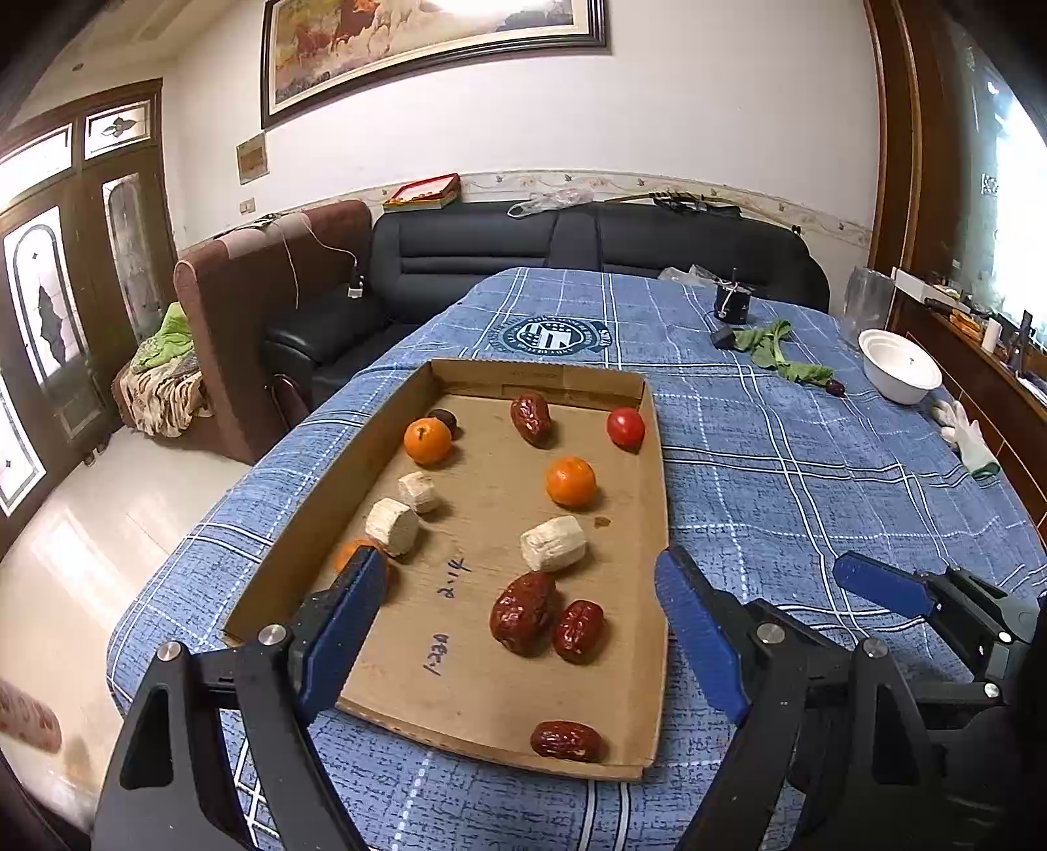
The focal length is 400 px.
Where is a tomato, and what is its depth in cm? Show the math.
Location: (627, 429)
Opposite edges: (619, 446), (632, 409)
Span in the image = sqrt((632 - 619)^2 + (446 - 409)^2) = 39 px
True span ≈ 3.1 cm
Distance from the camera = focal length * true span / span in the image = 400 * 3.1 / 39 = 31.8 cm
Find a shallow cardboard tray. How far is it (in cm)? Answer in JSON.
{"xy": [474, 698], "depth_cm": 16.1}
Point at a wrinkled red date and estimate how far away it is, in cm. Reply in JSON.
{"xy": [565, 740], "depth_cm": 13.1}
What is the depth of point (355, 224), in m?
1.537
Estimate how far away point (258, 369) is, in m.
1.282
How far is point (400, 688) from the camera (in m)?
0.163
